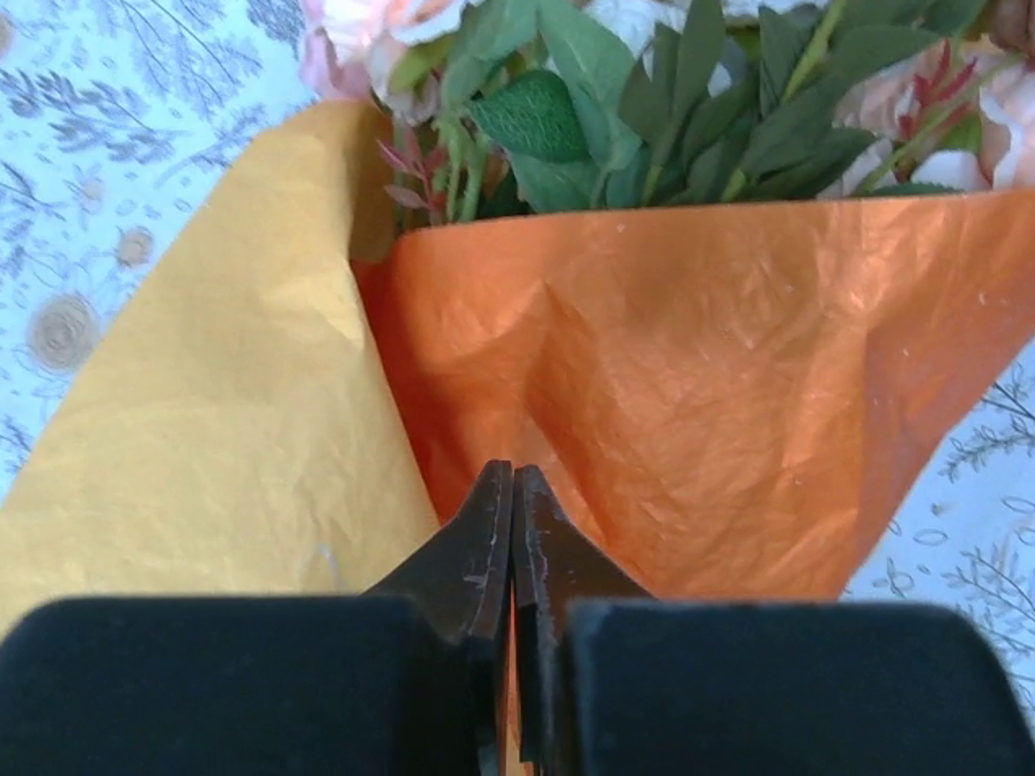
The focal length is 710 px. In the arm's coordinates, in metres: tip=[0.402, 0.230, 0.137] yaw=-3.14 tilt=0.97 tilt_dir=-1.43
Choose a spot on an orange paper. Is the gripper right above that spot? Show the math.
Orange paper: pixel (728, 360)
Spot straight below the gripper: (585, 467)
Error right in the image ≈ 0.048 m
Error up in the image ≈ 0.030 m
Image right, in the arm's axes = (cos(yaw), sin(yaw)) = (cos(-3.14), sin(-3.14)) = (-1.000, -0.002)
Image up, in the arm's axes = (-sin(yaw), cos(yaw)) = (0.002, -1.000)
Move = error right × image right + error up × image up = 0.048 × (-1.000, -0.002) + 0.030 × (0.002, -1.000) = (-0.048, -0.030) m
Goal = tip + move = (0.402, 0.230) + (-0.048, -0.030) = (0.354, 0.200) m
Distance to move = √((-0.048)² + (-0.030)²) = 0.057 m
Lined up (within 0.02 m)? 0.057 ≥ 0.02, so no
